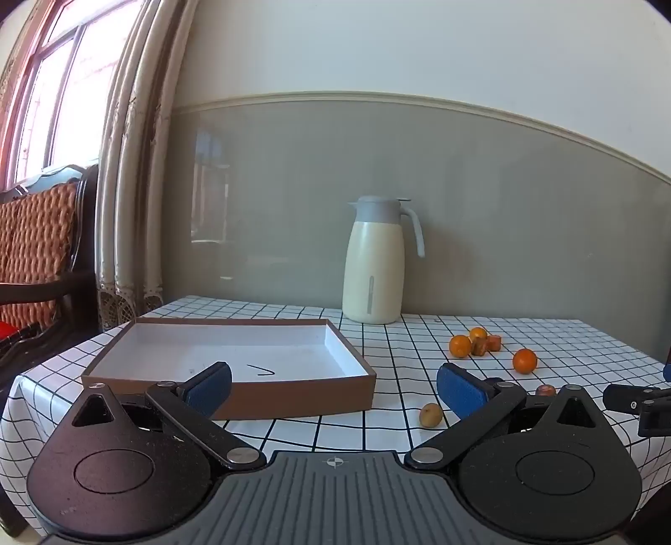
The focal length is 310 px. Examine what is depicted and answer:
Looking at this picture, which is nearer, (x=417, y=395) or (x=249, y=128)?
(x=417, y=395)

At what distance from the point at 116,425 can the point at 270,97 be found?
89.9cm

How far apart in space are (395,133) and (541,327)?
63.4cm

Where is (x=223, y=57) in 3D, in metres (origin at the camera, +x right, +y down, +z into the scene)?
(-0.350, -0.729, 0.735)

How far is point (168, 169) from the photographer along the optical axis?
2.614ft

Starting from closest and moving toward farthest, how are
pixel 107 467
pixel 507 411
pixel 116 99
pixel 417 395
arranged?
pixel 107 467, pixel 507 411, pixel 417 395, pixel 116 99

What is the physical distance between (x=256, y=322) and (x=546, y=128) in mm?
949

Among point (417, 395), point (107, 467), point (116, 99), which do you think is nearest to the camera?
point (107, 467)

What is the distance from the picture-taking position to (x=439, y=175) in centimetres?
74.5

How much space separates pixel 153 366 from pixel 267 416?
0.203 meters

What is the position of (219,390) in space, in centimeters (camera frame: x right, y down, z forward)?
(-4.7, 4.0, 11.6)

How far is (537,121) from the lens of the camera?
0.685m

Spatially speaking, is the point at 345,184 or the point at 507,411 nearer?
the point at 507,411

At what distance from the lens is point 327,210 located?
78.4 cm

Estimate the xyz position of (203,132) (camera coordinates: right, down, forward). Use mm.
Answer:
(-385, -460, 773)

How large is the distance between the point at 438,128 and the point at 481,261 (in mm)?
375

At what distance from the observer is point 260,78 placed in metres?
0.742

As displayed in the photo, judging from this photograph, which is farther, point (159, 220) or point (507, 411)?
point (159, 220)

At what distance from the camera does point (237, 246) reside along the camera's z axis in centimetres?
81.7

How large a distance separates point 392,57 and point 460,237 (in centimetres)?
55.4

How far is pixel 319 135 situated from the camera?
0.754 metres

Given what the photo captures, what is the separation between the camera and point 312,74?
28.76 inches

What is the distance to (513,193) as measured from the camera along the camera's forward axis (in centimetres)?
73.3
